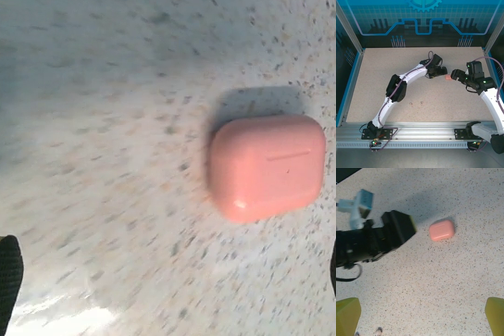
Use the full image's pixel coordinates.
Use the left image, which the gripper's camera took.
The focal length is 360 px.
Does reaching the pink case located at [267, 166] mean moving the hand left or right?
Right.

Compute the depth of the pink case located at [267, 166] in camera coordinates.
14.7 cm.

